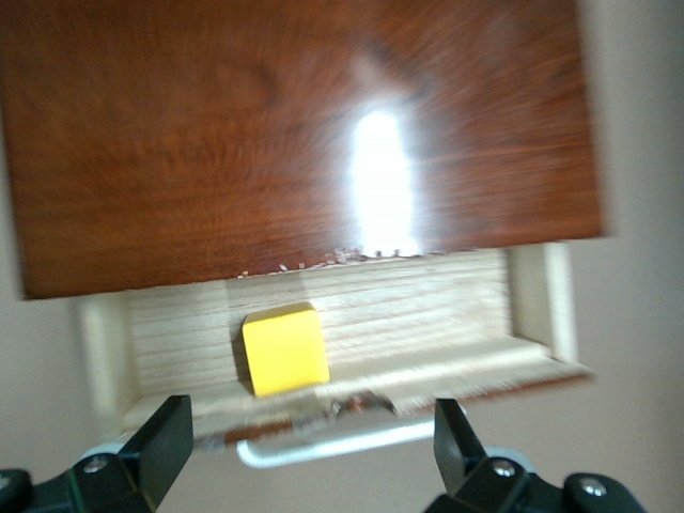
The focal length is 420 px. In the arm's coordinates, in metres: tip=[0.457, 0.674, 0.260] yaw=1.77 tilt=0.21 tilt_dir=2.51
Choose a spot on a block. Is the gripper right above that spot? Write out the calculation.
Block: at (284, 347)
Spot straight below the gripper: (299, 347)
Offset right in the image ~ -0.010 m
Offset up in the image ~ 0.000 m
Image right, in the arm's axes = (cos(yaw), sin(yaw)) = (cos(1.77), sin(1.77)) = (-0.198, 0.980)
Image up, in the arm's axes = (-sin(yaw), cos(yaw)) = (-0.980, -0.198)
Move = offset right * image right + offset up * image up = -0.010 * (-0.198, 0.980) + 0.000 * (-0.980, -0.198) = (0.002, -0.010) m
New position = tip + move = (0.457, 0.674) + (0.002, -0.010) = (0.459, 0.664) m
Length of the move = sqrt(0.002**2 + (-0.010)**2) = 0.010 m
Lined up (within 0.02 m)? 0.010 < 0.02, so yes
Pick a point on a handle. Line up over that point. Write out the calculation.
Handle: at (331, 444)
Spot straight below the gripper: (299, 347)
Offset right in the image ~ 0.023 m
Offset up in the image ~ -0.070 m
Image right, in the arm's axes = (cos(yaw), sin(yaw)) = (cos(1.77), sin(1.77)) = (-0.198, 0.980)
Image up, in the arm's axes = (-sin(yaw), cos(yaw)) = (-0.980, -0.198)
Move = offset right * image right + offset up * image up = 0.023 * (-0.198, 0.980) + (-0.070) * (-0.980, -0.198) = (0.064, 0.036) m
New position = tip + move = (0.457, 0.674) + (0.064, 0.036) = (0.521, 0.710) m
Length of the move = sqrt(0.064**2 + 0.036**2) = 0.073 m
Lined up before the move (within 0.02 m)? 0.073 >= 0.02, so no
